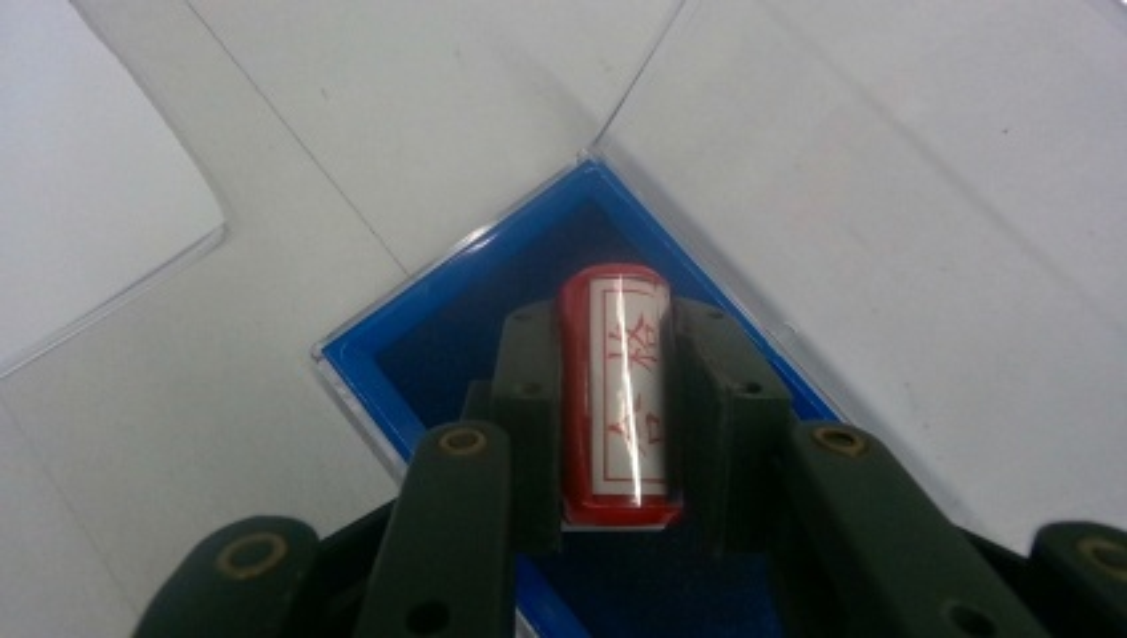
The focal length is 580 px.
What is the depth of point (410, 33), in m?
0.174
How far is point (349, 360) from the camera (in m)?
0.128
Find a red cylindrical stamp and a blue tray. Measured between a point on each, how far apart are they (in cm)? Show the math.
Red cylindrical stamp: pixel (612, 301), depth ≈ 9.2 cm
Blue tray: pixel (628, 583), depth ≈ 12.2 cm
Difference across the image ≈ 5.9 cm
Depth difference = 12.2 - 9.2 = 3.0 cm
Straight-line distance = √(difference across the image² + depth difference²) = √(5.9² + 3.0²) = 6.6 cm
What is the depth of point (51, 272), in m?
0.141
